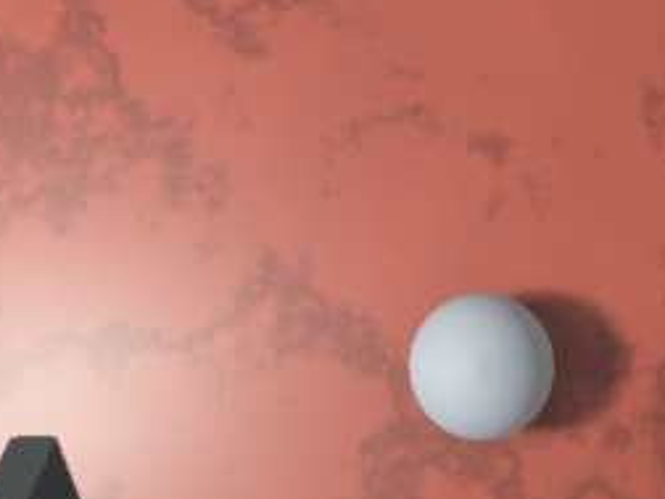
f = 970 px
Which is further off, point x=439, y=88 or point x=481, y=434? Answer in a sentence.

I'd go with point x=439, y=88.

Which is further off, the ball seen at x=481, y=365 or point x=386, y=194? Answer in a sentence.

I'd go with point x=386, y=194.

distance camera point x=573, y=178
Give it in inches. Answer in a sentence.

The camera is 11.3 in from point x=573, y=178.

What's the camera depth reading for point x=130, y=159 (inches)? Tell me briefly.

Depth: 12.6 in.

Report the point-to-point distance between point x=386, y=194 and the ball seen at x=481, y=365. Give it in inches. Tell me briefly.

Somewhere around 2.9 in.

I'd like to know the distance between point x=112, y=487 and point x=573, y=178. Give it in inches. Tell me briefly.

Roughly 6.6 in in a straight line.

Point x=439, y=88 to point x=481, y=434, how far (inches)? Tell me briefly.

Close to 4.2 in.

